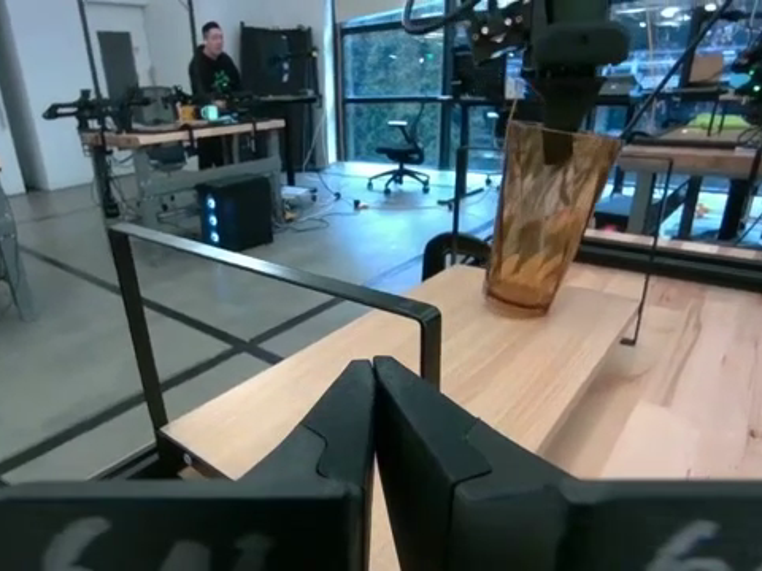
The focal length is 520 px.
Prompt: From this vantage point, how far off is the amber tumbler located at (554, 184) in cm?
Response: 41.7 cm

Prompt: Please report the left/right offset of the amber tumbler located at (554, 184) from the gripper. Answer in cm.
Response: 17.9 cm right

